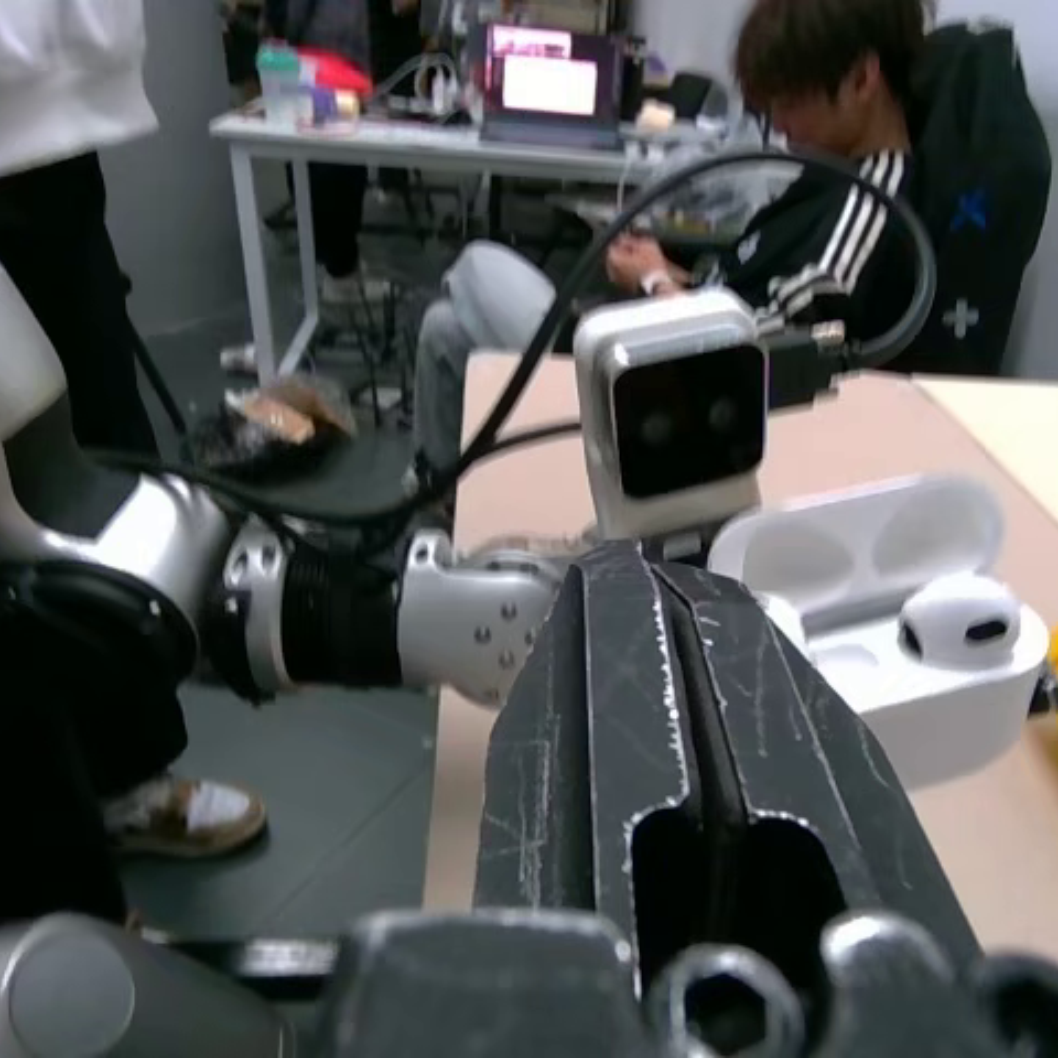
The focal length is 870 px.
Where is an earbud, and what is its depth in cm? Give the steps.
Position in the image: (962, 618)
Edges: (901, 617), (1020, 626)
Apparent size = √((1020 − 901)² + (626 − 617)²) = 119 px
Real size ≈ 1.9 cm
Depth = focal length × real size / apparent size = 870 × 1.9 / 119 = 13.9 cm
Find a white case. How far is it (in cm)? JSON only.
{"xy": [854, 552], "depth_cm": 15.6}
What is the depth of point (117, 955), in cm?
39.7
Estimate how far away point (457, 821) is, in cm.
33.2
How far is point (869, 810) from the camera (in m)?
0.06
